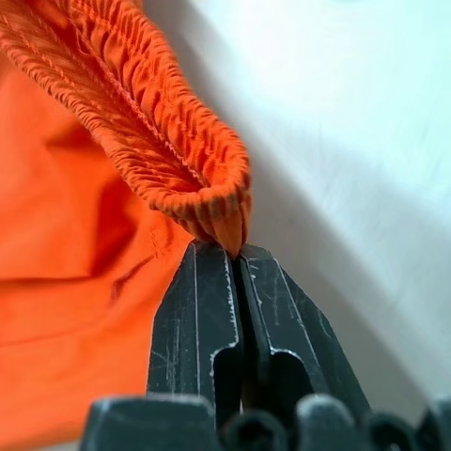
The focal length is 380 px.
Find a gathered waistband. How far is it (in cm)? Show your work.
Location: (155, 132)
Endpoints: (89, 131), (171, 51)
Apparent size = √((171 - 89)² + (131 - 51)²) = 115 px
True size ≈ 3.3 cm
Distance = focal length × true size / apparent size = 380 × 3.3 / 115 = 10.9 cm
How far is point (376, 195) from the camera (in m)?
0.118
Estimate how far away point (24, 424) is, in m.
0.144
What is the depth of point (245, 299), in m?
0.069
